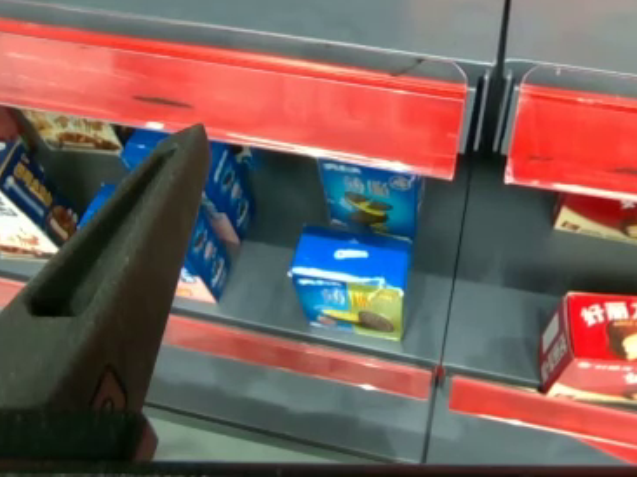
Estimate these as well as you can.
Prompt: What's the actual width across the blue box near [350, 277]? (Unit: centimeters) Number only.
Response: 9.8

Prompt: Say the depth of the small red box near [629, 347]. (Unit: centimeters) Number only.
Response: 45.1

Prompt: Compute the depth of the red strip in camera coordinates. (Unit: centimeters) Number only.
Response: 23.9

